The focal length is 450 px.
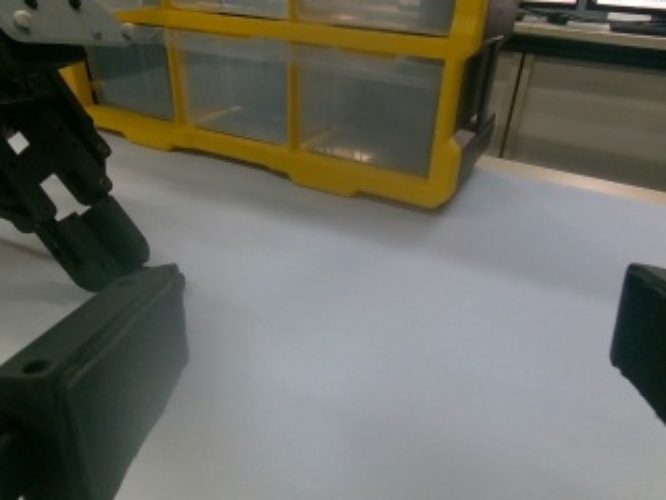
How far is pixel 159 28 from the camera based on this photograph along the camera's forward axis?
14.73 inches

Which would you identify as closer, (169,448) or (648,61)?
(169,448)

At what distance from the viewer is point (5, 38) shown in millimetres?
195

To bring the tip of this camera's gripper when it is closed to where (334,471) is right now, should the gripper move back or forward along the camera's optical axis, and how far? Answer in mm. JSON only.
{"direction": "forward", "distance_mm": 46}

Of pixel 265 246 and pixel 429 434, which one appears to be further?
pixel 265 246

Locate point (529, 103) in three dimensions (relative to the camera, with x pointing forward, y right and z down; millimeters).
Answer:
(1117, 500, -372)

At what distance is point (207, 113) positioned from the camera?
402mm

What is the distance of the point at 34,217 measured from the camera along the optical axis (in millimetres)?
215

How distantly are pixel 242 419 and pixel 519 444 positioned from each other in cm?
10.6

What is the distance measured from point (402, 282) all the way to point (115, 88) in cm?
35.4

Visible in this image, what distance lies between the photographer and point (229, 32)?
345mm

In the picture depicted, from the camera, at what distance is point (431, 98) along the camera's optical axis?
0.301m

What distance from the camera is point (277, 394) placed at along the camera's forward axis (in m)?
0.187

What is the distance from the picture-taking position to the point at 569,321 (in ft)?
0.753

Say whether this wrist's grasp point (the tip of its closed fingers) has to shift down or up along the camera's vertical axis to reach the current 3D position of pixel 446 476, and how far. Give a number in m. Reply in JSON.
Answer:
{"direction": "down", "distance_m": 0.073}

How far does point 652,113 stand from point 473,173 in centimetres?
92.0

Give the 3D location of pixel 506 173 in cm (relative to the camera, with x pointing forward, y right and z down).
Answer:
(40.4, 15.9, -6.9)

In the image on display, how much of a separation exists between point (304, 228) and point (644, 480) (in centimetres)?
22.3

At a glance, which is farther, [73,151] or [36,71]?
[73,151]

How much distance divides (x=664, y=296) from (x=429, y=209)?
265 millimetres

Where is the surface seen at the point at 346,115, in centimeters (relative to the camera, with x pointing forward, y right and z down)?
(33.7, 1.1, -10.0)

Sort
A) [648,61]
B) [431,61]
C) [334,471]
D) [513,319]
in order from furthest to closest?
1. [648,61]
2. [431,61]
3. [513,319]
4. [334,471]

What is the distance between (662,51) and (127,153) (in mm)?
1120

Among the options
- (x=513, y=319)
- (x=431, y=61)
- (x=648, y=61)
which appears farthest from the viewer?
(x=648, y=61)

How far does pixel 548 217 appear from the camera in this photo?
13.09 inches

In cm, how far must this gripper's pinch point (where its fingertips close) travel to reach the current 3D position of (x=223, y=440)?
10.1

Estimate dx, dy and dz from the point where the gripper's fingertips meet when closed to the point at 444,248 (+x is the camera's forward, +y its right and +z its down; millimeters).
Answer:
(178, 57, -7)
